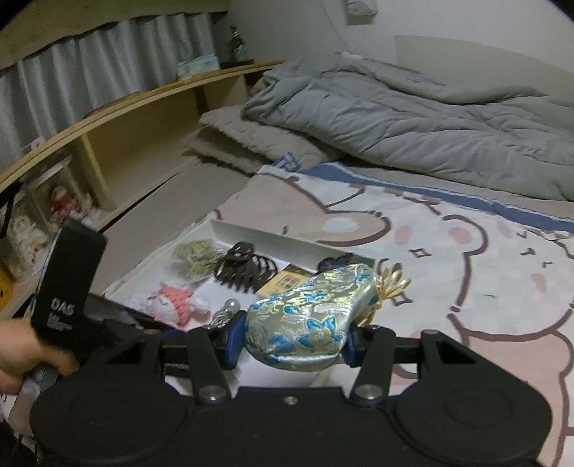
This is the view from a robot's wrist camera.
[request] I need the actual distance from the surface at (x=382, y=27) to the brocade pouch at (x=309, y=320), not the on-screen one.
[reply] approx. 1.263 m
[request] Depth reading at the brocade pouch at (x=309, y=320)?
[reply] approx. 0.109 m
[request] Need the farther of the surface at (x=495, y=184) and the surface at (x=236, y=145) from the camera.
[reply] the surface at (x=236, y=145)
